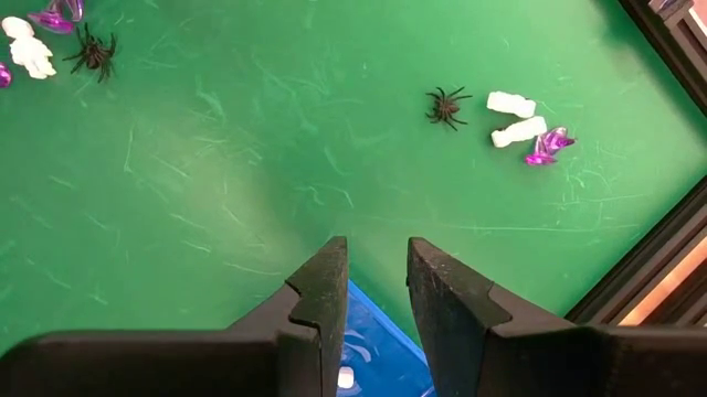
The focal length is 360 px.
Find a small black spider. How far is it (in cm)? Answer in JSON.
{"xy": [94, 54], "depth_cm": 22.4}
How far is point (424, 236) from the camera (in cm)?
25.9
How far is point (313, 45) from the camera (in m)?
0.239
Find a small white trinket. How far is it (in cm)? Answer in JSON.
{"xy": [521, 131], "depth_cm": 25.0}
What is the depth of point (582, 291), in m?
0.277
